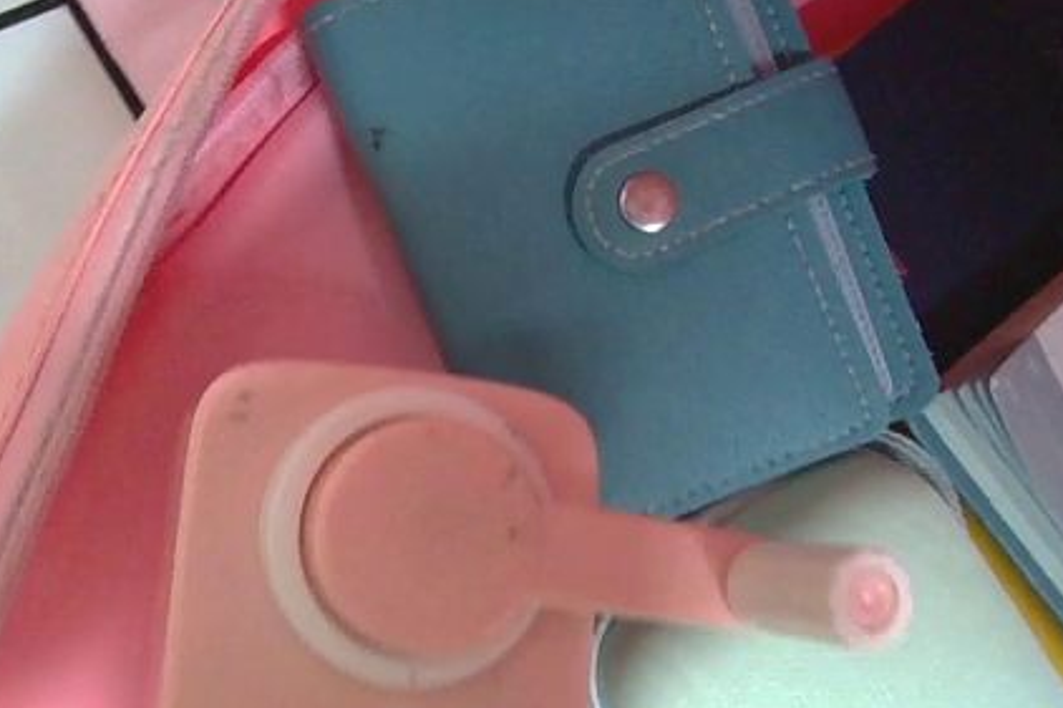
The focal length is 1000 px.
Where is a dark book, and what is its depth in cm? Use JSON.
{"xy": [1061, 69], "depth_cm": 21.2}
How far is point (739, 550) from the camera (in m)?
0.120
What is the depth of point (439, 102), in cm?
15.9
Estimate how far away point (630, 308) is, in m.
0.161
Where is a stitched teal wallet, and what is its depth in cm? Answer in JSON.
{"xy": [603, 137], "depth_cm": 16.1}
